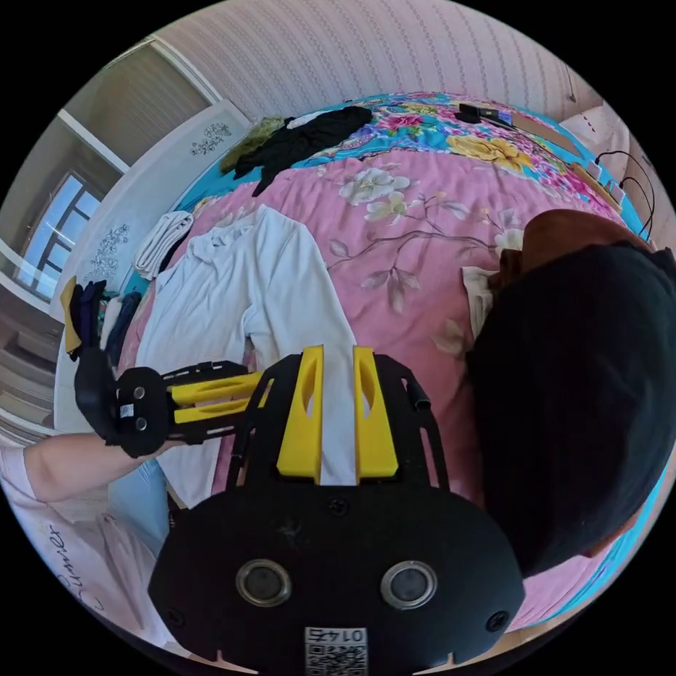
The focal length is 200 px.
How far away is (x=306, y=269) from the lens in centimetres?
33.3

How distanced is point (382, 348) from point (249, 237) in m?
0.42

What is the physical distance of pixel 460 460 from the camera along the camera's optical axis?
168 mm

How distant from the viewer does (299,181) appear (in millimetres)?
453

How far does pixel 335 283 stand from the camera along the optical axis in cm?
30.0

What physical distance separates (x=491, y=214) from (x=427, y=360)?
276 mm

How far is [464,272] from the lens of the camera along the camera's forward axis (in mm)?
230

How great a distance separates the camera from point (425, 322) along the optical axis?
0.23 m

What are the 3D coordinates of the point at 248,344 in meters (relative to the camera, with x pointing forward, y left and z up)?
(0.327, 0.153, -0.010)

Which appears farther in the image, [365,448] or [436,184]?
[436,184]

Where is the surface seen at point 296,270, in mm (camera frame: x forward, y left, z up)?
(341, 73, 117)

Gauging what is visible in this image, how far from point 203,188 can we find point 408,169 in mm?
1375

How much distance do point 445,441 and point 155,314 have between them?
0.78 m

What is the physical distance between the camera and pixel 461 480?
6.25 inches

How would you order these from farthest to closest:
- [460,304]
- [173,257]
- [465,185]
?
[173,257] → [465,185] → [460,304]

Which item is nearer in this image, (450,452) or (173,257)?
(450,452)

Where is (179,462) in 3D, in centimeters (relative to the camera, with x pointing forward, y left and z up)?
(28.8, 32.1, -24.8)

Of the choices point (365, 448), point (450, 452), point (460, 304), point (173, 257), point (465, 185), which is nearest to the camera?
point (365, 448)

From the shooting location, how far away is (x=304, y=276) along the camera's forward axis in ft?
1.08

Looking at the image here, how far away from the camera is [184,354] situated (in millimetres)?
389

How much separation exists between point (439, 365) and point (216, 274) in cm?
52.4

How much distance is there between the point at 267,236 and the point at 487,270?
40.8cm
